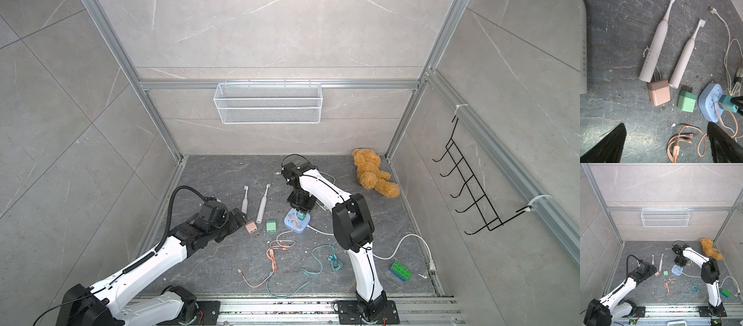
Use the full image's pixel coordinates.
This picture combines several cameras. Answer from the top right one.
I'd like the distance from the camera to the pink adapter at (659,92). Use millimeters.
188 mm
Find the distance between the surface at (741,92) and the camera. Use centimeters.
42.9 cm
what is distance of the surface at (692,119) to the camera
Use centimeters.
27.2 cm
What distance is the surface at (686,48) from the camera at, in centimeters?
23.2 cm
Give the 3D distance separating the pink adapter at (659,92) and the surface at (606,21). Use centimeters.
15.5 cm
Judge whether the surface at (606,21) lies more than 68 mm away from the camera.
yes
